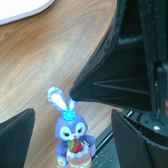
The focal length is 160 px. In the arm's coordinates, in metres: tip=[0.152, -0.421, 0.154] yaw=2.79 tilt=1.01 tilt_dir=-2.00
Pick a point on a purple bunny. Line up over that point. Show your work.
Purple bunny: at (70, 137)
Going straight down, the gripper lands at: (71, 113)
Gap right in the picture: about 0.001 m
Gap up in the picture: about -0.026 m
Picture right, in the arm's axes = (cos(yaw), sin(yaw)) = (cos(2.79), sin(2.79)) = (-0.939, 0.344)
Picture up, in the arm's axes = (-sin(yaw), cos(yaw)) = (-0.344, -0.939)
Move = gap right * picture right + gap up * picture up = 0.001 * (-0.939, 0.344) + (-0.026) * (-0.344, -0.939) = (0.008, 0.025) m
Target = tip + move = (0.152, -0.421) + (0.008, 0.025) = (0.160, -0.396) m
Length of the move = sqrt(0.008^2 + 0.025^2) = 0.026 m
Lined up before moving (within 0.02 m)? 0.026 >= 0.02, so no
